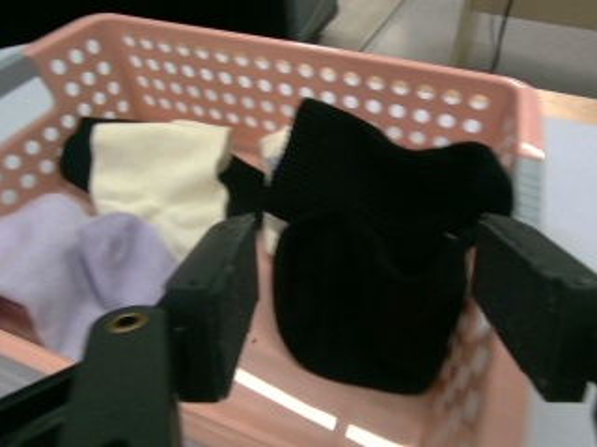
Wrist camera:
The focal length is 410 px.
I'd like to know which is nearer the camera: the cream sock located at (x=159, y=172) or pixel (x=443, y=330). pixel (x=443, y=330)
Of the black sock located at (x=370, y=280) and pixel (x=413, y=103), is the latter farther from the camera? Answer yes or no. Yes.
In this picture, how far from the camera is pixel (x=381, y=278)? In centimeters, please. 17.0
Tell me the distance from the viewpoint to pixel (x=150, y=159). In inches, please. 10.2
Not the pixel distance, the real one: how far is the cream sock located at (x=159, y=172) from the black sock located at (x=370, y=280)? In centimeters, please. 15.4
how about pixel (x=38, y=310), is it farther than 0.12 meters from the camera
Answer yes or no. Yes.
